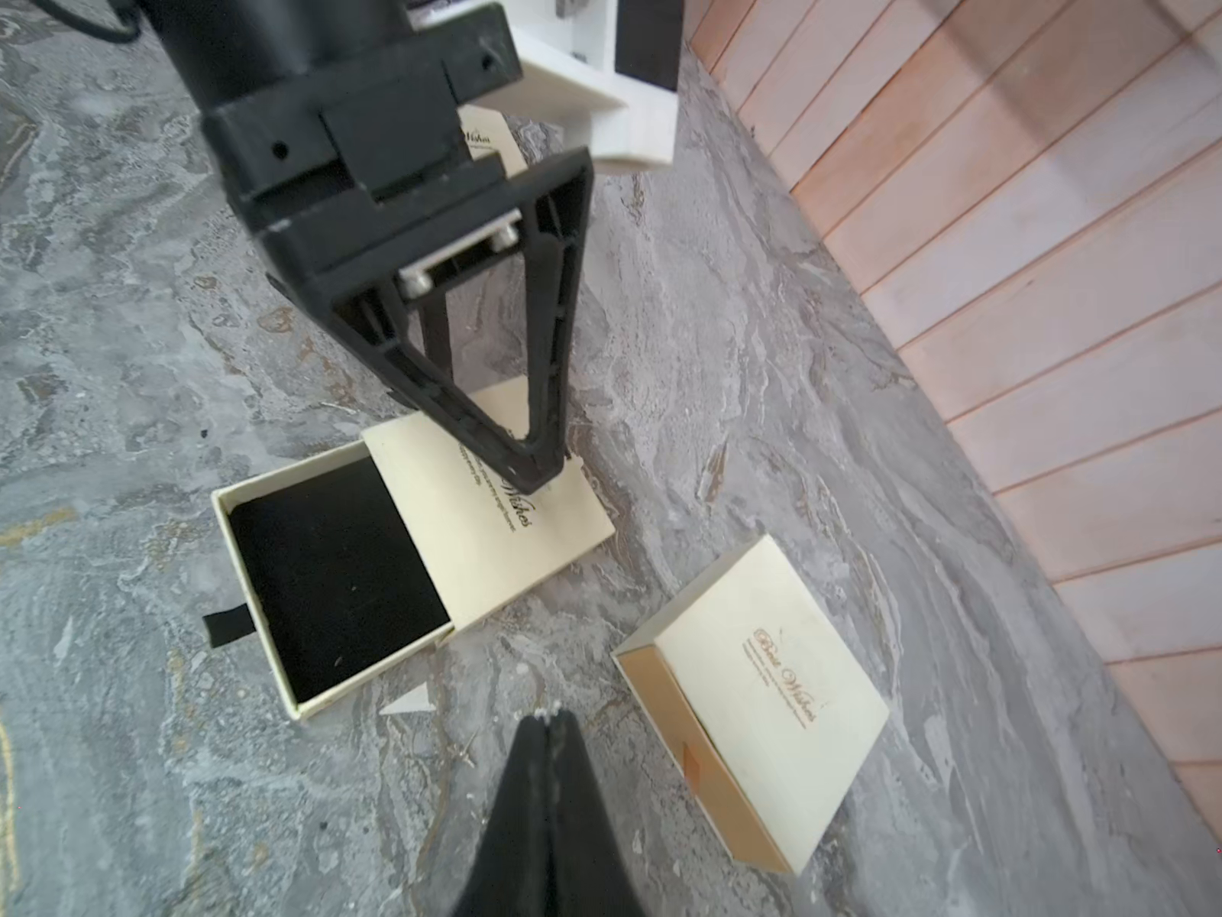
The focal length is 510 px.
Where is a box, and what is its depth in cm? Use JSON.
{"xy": [756, 692], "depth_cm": 21.4}
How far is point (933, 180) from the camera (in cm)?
45.1
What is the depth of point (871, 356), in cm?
45.2
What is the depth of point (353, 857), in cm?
16.7
